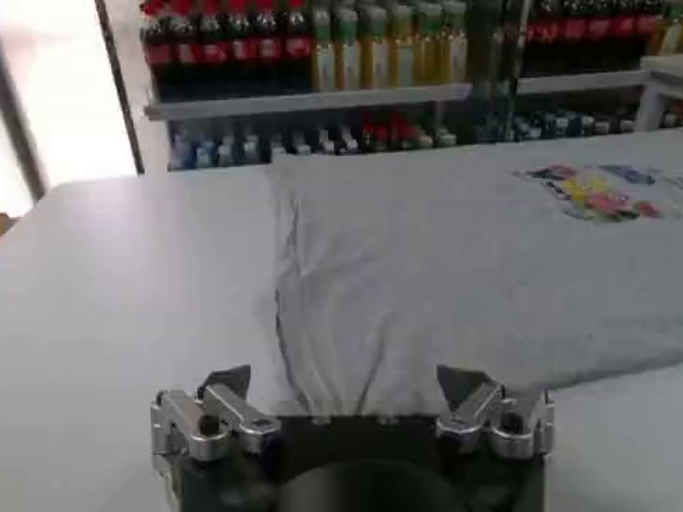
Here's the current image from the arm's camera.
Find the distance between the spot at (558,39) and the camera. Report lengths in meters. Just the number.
1.3
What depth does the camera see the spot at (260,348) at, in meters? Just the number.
0.3
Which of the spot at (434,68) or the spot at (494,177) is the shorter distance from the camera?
spot at (494,177)
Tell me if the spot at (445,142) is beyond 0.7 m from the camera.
Yes.
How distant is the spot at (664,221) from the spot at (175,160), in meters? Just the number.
1.2
